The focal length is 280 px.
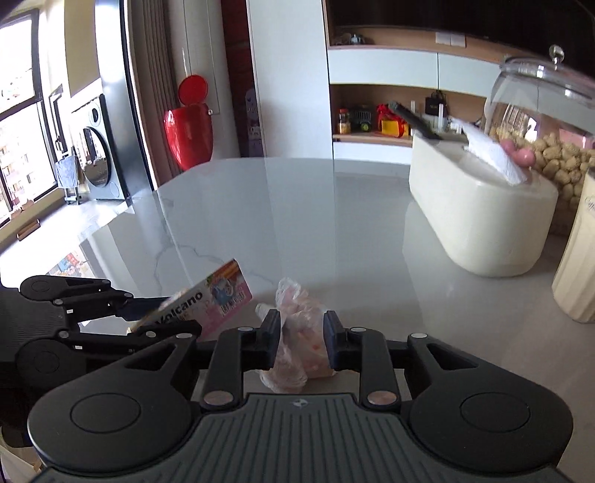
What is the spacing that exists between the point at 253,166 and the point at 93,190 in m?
1.986

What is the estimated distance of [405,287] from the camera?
0.239m

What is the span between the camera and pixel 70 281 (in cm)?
16.4

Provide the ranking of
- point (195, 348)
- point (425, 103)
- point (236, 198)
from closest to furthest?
point (195, 348) → point (236, 198) → point (425, 103)

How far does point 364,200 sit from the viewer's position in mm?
388

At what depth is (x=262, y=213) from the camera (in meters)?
0.379

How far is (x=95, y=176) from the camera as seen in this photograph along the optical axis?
1.637 meters

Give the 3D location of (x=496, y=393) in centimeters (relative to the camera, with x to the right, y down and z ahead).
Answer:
(4.7, 3.4, 4.9)

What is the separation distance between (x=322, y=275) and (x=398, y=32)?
1517 mm

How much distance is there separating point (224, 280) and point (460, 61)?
4.683ft

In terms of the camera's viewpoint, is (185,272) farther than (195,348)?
Yes

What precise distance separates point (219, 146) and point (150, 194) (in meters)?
1.155

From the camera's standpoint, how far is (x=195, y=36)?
1.127 metres

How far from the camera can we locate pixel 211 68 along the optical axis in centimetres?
126.7

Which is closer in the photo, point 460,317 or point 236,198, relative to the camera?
point 460,317

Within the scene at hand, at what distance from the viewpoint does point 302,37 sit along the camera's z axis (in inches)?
43.89

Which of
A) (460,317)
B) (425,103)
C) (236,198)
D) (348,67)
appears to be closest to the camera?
(460,317)

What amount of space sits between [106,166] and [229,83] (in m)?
1.024

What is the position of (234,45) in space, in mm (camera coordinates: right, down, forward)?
(-420, -1293, 1341)

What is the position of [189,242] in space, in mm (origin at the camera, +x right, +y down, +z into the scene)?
(-144, -13, 335)

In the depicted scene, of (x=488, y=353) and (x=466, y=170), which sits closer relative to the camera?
(x=488, y=353)

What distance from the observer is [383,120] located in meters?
1.358
